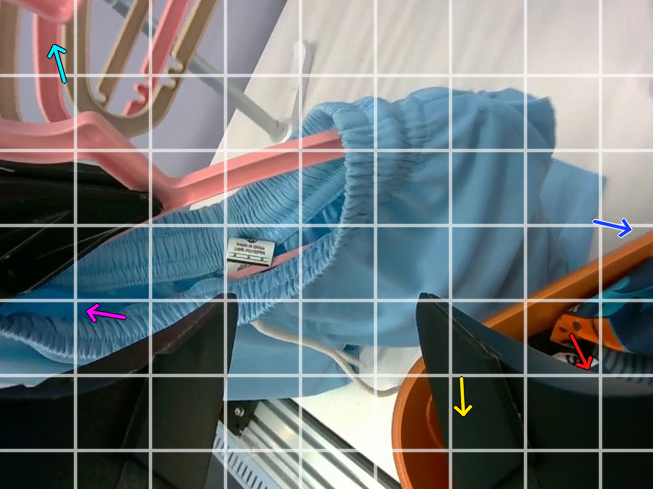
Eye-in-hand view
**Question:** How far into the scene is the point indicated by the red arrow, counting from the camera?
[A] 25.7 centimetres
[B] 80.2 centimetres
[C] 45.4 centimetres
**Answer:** A

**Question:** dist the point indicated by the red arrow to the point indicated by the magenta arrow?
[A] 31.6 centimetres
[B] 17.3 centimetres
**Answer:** A

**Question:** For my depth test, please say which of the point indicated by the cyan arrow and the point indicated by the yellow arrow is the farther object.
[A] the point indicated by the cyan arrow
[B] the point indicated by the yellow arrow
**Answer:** A

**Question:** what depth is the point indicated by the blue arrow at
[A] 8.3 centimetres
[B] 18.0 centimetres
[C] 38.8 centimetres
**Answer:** C

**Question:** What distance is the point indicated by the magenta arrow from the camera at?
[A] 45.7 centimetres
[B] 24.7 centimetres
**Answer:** B

